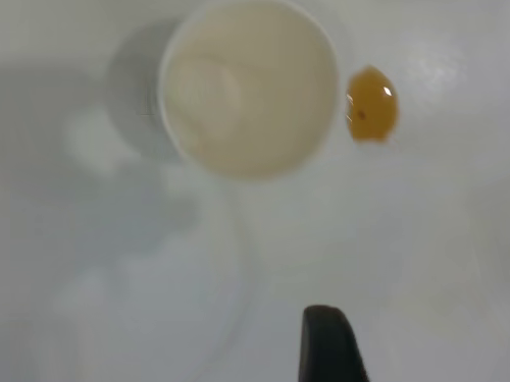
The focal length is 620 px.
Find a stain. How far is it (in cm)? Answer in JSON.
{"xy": [371, 105], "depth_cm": 43.3}
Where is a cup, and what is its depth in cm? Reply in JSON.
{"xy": [249, 86], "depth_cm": 36.3}
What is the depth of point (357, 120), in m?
0.432
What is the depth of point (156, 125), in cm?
39.7
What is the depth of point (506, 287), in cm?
48.7
